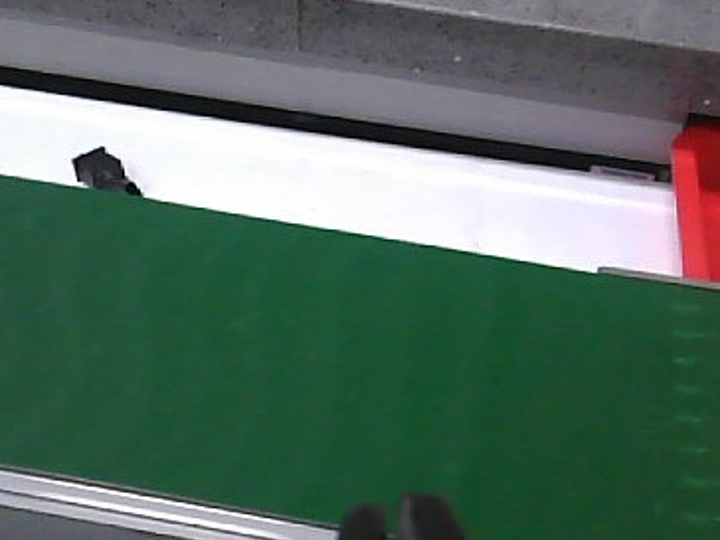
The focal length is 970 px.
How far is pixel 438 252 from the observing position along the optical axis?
41.5 centimetres

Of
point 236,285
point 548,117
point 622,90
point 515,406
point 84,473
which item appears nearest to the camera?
point 84,473

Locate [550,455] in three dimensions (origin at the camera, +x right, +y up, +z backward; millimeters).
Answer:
(67, -65, -339)

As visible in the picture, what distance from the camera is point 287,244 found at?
41.4cm

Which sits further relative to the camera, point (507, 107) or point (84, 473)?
point (507, 107)

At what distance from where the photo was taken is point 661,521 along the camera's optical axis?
12.58 inches

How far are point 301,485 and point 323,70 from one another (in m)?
0.316

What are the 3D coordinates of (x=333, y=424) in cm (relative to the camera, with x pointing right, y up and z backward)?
(-0.9, -5.5, -34.4)

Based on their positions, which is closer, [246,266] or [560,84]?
[246,266]

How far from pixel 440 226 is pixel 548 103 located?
99 mm

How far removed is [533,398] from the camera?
0.358 metres

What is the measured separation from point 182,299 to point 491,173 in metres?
0.255

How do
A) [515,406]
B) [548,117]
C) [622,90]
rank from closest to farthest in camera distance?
[515,406] < [622,90] < [548,117]

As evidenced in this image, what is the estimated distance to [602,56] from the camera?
52.4cm

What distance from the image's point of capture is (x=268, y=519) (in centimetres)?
31.6

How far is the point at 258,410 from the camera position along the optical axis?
0.348 meters

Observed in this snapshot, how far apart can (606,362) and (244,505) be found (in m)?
0.149

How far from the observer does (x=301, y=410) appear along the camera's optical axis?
349 mm

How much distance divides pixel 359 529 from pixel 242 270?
0.303m

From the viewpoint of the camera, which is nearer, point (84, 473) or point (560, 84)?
point (84, 473)

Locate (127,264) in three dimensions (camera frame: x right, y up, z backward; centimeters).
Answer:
(-9.5, 0.2, -40.1)

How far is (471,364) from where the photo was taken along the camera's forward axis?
1.210ft

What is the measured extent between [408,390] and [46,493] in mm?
130
